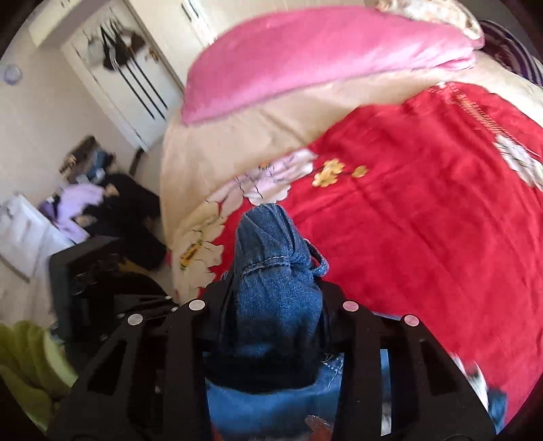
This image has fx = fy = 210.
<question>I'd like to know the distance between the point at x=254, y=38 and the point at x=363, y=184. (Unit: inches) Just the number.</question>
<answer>20.7</answer>
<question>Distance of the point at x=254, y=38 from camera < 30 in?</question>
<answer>Yes.</answer>
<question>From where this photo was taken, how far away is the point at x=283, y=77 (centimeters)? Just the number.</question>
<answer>41.4</answer>
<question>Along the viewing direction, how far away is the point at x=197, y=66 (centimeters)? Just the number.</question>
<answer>52.9</answer>
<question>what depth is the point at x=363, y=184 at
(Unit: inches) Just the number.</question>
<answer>8.1</answer>
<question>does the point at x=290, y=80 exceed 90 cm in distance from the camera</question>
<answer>No.</answer>
